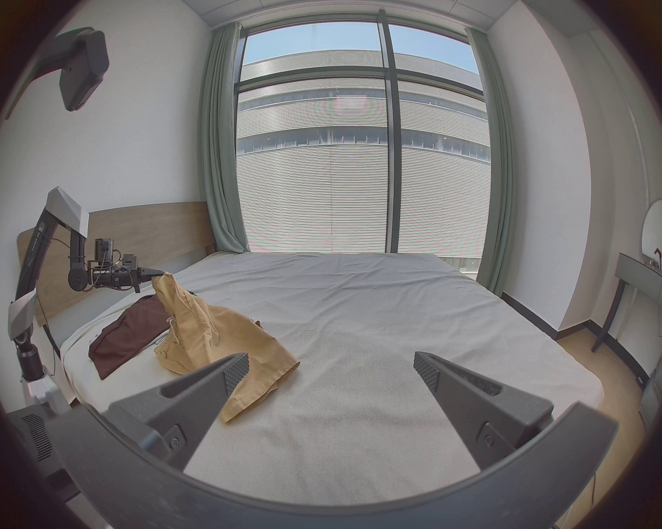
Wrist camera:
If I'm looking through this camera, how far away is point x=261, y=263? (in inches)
46.3
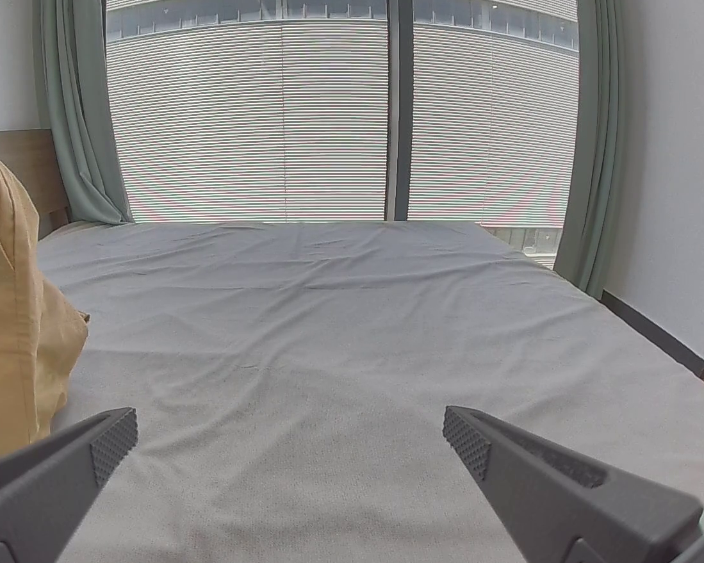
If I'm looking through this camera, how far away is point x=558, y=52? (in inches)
51.2
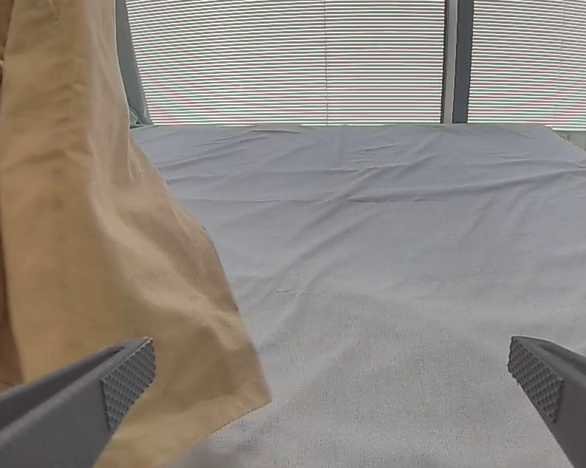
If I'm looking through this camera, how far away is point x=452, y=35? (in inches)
48.4
